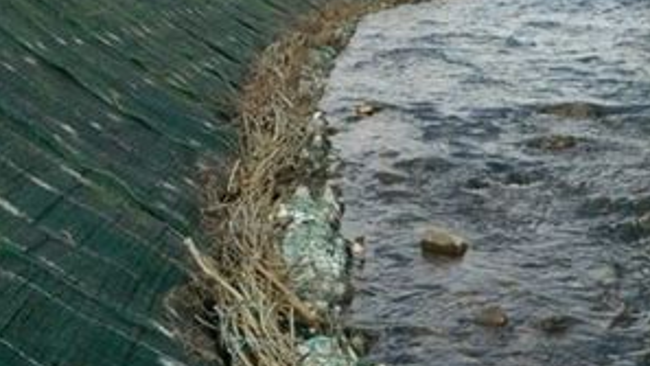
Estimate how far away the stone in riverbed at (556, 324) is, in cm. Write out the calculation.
Opposite edges: (537, 325), (576, 323)
True size ≈ 31.0 cm
Apparent size = √((576 − 537)² + (325 − 323)²) = 39 px
Focal length ≈ 990 px
Distance from the camera = focal length × true size ÷ apparent size = 990 × 31.0 ÷ 39 = 786.9 cm
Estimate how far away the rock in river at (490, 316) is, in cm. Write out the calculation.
Opposite edges: (476, 317), (509, 317)
True size ≈ 26.5 cm
Apparent size = 509 − 476 = 33 px
Distance from the camera = focal length × true size ÷ apparent size = 990 × 26.5 ÷ 33 = 795.0 cm
